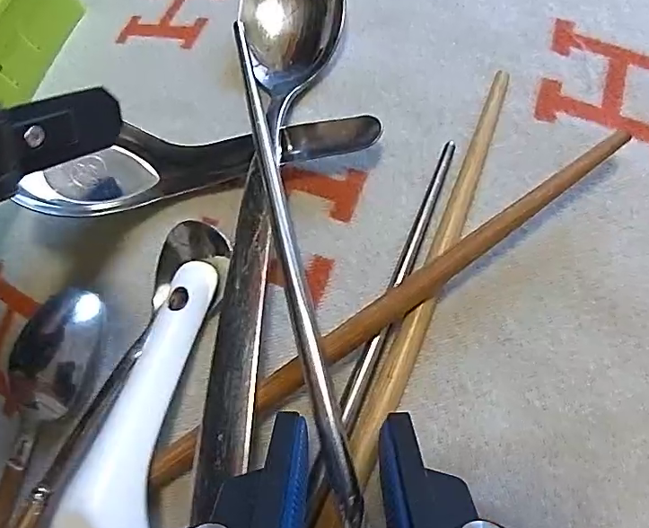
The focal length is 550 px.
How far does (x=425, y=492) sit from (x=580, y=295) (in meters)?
0.068

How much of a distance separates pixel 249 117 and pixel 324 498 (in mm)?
110

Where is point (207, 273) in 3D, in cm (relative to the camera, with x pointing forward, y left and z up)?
(15.3, 3.3, -0.2)

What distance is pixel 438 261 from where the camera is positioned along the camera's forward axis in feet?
0.441

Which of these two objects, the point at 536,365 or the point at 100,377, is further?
the point at 100,377

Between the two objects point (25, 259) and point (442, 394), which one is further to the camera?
point (25, 259)

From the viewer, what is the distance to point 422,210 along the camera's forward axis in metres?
0.148

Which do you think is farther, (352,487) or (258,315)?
(258,315)

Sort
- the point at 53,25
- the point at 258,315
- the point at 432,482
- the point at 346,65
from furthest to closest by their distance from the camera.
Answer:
the point at 53,25
the point at 346,65
the point at 258,315
the point at 432,482

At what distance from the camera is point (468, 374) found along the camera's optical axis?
13.0cm

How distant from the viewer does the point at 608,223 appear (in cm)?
13.3

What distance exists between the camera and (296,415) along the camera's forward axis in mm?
114

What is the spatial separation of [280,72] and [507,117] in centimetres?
7.1

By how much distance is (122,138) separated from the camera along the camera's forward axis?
0.166m

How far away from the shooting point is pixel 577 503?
0.111m

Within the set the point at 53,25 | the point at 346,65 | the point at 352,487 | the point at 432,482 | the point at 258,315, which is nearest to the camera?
the point at 432,482

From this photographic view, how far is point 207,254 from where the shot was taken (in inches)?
6.17

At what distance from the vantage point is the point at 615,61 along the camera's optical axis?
14.9 cm

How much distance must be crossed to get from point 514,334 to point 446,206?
39 millimetres

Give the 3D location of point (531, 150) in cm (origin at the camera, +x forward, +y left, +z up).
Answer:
(14.6, -5.8, 3.3)

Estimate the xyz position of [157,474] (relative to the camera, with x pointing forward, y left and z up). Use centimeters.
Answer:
(13.4, 4.5, -5.5)

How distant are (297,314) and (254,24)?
0.327ft

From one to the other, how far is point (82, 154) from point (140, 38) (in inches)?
4.00
